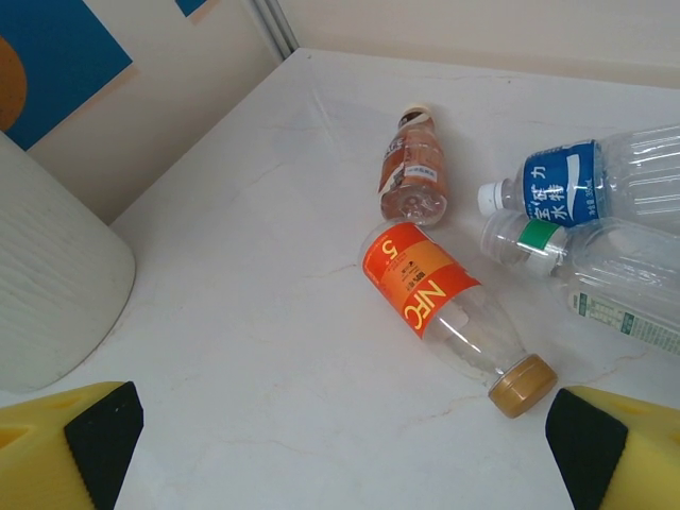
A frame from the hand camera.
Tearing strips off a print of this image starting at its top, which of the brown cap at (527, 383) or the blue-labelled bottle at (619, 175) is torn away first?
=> the blue-labelled bottle
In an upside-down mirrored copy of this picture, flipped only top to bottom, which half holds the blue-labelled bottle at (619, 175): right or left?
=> right
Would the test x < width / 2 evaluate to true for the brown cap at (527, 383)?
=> no
